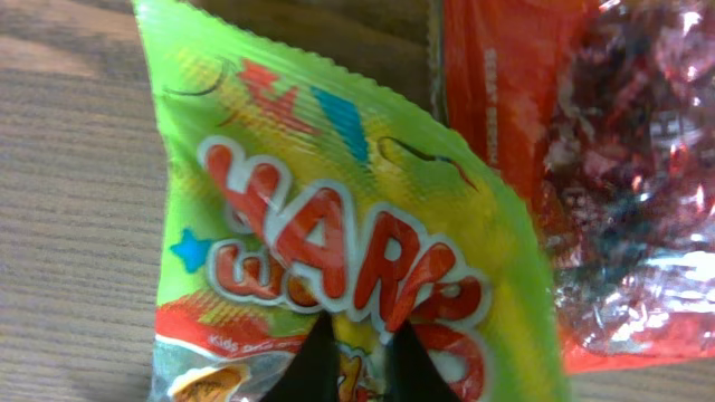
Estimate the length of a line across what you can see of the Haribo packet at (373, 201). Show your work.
Actual span ≈ 8.6 cm
Edge pixels: (168, 201), (521, 201)
Apparent span = 521 - 168 = 353 px
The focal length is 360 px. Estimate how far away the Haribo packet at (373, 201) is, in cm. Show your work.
Depth = focal length × actual span / apparent span = 360 × 8.6 / 353 = 8.8 cm
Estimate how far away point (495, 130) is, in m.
0.09
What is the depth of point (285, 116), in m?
0.08
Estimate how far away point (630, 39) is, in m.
0.09
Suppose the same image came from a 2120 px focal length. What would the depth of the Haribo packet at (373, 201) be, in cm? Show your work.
Depth = focal length × actual span / apparent span = 2120 × 8.6 / 353 = 51.6 cm
